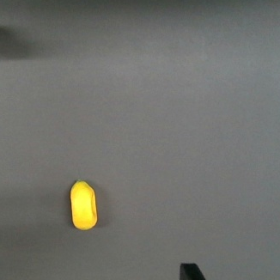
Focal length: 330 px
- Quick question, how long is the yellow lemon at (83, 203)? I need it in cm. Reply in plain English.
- I'd say 8.9 cm.
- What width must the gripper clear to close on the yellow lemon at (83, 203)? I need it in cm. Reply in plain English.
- Close to 4.4 cm.
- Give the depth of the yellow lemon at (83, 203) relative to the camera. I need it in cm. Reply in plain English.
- It's roughly 55.9 cm from the lens.
